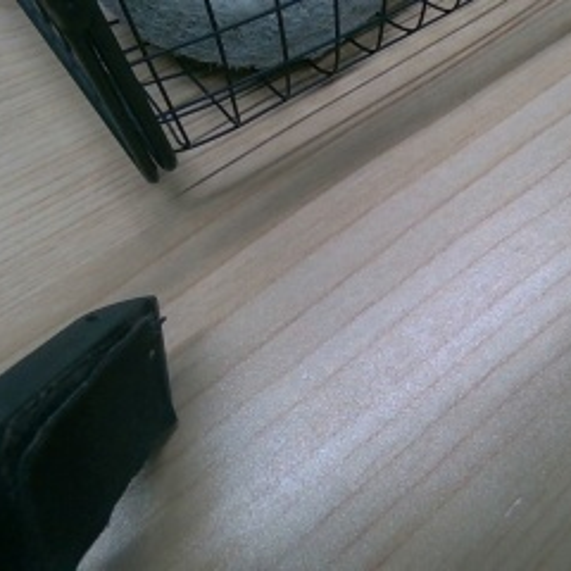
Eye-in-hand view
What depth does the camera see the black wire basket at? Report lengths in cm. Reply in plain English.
The camera sees the black wire basket at a depth of 13.4 cm.
